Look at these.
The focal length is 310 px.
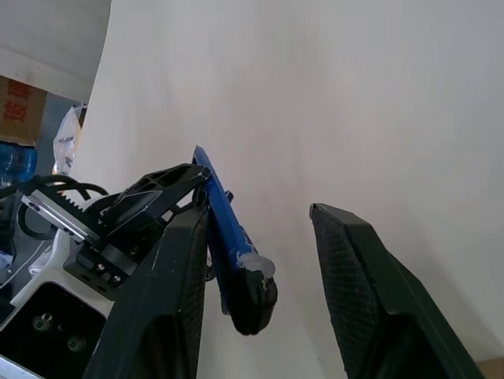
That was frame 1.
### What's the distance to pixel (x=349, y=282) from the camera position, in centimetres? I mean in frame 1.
7.2cm

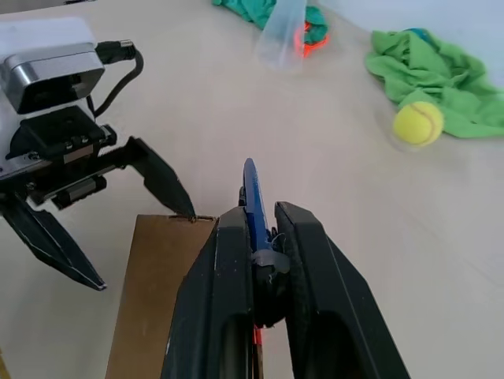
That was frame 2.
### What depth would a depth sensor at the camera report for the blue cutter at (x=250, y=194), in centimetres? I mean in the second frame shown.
10.4cm

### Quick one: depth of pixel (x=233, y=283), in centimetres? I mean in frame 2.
6.0cm

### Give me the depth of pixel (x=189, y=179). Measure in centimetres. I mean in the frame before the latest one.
12.7cm

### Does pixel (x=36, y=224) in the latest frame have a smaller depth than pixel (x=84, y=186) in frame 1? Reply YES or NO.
YES

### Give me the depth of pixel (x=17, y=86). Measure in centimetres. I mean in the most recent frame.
14.0cm

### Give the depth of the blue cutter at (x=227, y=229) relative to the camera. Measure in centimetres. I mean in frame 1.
9.9cm

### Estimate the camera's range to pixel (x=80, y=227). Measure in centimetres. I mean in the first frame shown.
15.8cm

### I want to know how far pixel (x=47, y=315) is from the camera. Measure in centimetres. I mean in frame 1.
14.5cm

